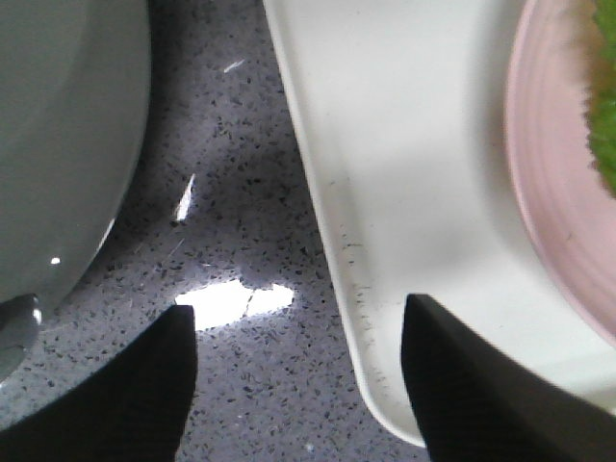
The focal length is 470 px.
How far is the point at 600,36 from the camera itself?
0.571ft

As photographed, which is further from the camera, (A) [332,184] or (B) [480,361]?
(A) [332,184]

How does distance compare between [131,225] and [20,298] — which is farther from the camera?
[131,225]

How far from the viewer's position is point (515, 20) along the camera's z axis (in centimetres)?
17.8

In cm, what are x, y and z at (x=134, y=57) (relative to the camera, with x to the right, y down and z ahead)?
(-5.4, -5.0, 15.7)

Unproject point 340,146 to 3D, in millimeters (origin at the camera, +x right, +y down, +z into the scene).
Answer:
(16, -24, 182)

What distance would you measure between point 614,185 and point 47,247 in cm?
20.1

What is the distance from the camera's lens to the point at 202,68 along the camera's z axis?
0.189 m

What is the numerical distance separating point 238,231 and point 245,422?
81 millimetres

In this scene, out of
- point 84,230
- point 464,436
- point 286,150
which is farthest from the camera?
point 286,150

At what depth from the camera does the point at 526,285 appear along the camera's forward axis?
0.185m

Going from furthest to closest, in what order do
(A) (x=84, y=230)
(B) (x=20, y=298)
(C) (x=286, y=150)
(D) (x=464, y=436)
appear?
(C) (x=286, y=150)
(A) (x=84, y=230)
(B) (x=20, y=298)
(D) (x=464, y=436)

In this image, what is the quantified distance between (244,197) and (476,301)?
0.100m

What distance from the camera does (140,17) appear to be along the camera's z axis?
0.514ft

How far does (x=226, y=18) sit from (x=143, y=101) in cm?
5.2

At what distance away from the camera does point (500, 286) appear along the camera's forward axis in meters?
0.186

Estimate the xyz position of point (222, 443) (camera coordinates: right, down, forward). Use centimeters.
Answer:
(-3.2, 9.9, 20.3)

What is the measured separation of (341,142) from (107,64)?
8.6 cm

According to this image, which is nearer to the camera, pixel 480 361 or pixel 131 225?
pixel 480 361

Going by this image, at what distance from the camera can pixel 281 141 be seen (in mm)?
190

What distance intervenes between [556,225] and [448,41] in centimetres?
8.0

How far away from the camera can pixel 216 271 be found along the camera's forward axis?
0.643 ft

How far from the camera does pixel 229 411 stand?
20.1cm
